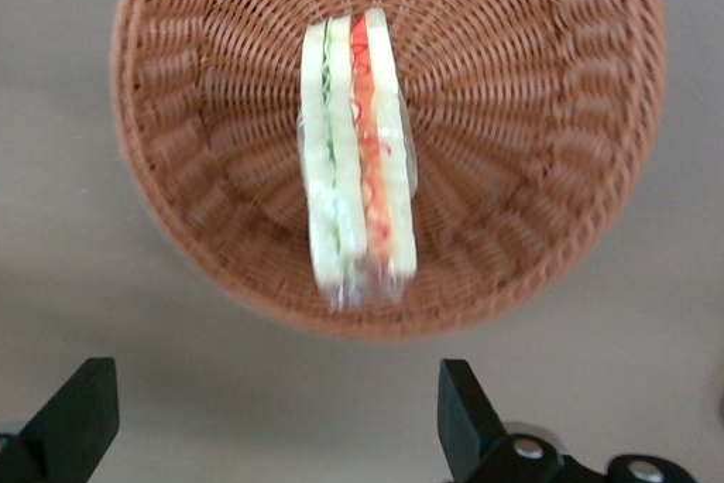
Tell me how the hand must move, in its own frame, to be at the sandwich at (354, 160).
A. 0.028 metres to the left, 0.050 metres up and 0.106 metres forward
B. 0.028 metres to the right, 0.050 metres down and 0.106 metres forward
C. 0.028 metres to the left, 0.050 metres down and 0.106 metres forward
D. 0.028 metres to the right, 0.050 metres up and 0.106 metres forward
D
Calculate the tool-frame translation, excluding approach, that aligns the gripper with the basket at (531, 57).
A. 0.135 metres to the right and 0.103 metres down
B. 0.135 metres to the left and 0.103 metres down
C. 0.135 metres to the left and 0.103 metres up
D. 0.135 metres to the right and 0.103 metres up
D
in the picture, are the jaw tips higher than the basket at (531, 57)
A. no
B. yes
A
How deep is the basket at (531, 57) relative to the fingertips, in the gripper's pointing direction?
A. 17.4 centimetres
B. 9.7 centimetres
A
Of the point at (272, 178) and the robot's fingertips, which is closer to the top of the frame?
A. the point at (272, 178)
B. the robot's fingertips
A
